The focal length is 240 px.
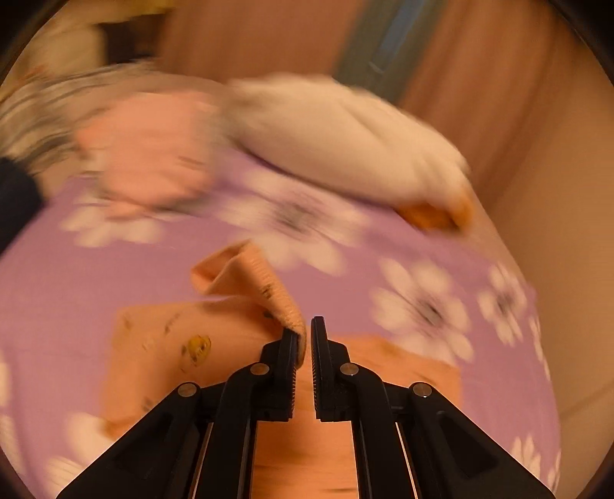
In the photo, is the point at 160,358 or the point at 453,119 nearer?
the point at 160,358

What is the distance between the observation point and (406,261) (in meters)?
0.445

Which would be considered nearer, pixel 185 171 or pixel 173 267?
pixel 173 267

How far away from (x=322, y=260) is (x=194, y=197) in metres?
0.249

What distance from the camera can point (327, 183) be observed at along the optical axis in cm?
43.1

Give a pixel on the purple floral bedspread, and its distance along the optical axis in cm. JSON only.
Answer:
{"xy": [384, 246], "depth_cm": 44.1}

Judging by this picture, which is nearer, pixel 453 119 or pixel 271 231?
pixel 271 231

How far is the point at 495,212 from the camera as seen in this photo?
3.644 ft

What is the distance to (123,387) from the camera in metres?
0.164

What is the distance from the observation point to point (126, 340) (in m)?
0.200

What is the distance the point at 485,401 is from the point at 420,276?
29.1cm

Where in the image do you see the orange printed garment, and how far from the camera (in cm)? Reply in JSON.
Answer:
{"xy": [160, 346], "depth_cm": 20.7}

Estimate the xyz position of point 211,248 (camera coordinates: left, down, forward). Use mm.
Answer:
(146, -24, 338)

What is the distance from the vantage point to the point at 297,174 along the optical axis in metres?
0.438

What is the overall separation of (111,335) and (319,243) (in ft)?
1.161

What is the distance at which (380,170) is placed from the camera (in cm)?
38.0

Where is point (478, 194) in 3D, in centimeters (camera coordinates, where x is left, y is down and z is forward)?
(-100.5, -40.4, 107.9)

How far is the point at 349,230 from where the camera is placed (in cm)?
43.6

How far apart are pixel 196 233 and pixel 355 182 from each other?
29.2 centimetres
